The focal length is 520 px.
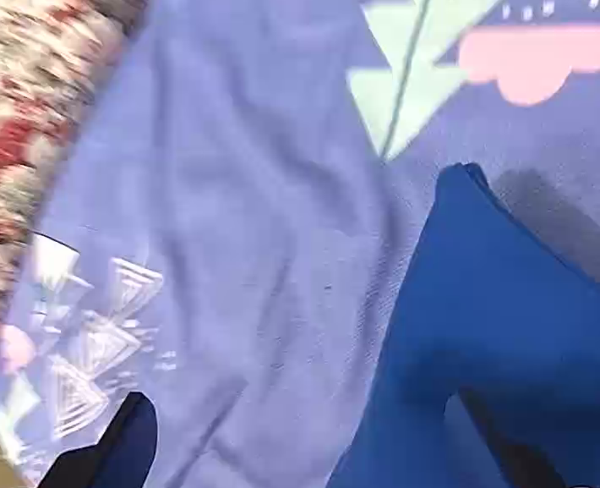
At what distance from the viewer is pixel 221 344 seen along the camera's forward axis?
32.1cm

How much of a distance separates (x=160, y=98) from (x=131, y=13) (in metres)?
0.178

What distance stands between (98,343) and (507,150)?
1.143 ft

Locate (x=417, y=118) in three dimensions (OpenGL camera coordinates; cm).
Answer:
(6.4, 6.8, -27.3)

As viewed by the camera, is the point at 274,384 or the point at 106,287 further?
the point at 106,287

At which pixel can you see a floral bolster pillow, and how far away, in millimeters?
(31,120), 510 millimeters

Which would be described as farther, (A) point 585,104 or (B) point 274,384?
(B) point 274,384

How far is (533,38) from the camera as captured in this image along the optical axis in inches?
9.30

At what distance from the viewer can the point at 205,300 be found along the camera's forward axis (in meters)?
0.344

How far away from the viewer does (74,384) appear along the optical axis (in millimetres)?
409

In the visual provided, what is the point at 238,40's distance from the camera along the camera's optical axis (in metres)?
0.405

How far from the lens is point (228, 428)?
0.949ft

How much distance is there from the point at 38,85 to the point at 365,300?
45.7cm

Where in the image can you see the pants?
(580, 475)

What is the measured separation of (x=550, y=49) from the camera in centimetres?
22.9

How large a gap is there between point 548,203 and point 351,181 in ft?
0.376

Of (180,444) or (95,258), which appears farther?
(95,258)

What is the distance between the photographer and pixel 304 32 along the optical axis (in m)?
0.352

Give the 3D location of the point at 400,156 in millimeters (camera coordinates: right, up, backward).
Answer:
(54, 47, -273)
